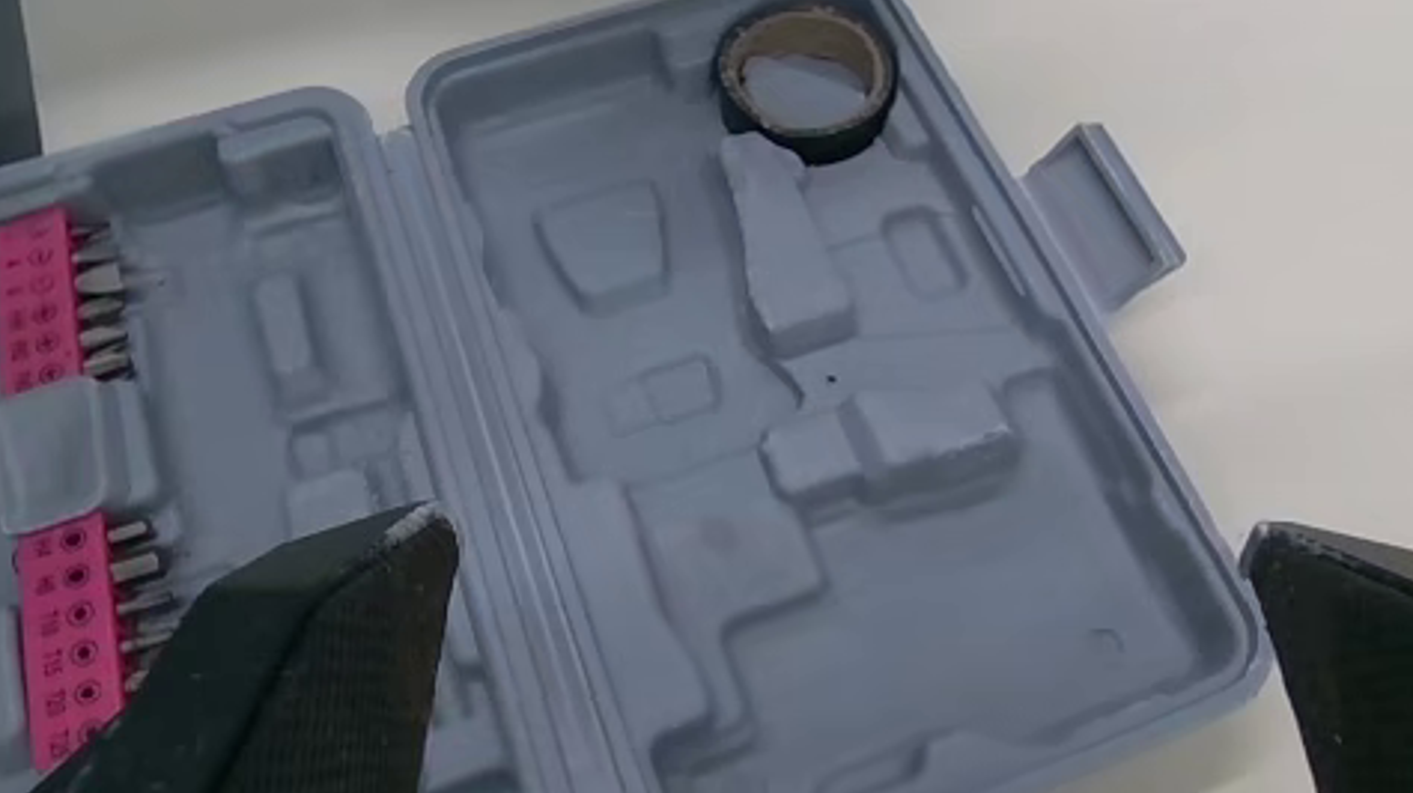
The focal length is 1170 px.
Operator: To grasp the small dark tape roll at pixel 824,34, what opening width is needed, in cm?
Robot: 4.4
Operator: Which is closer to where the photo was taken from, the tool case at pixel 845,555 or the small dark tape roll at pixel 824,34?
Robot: tool case
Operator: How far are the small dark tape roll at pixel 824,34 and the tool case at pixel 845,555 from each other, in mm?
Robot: 133
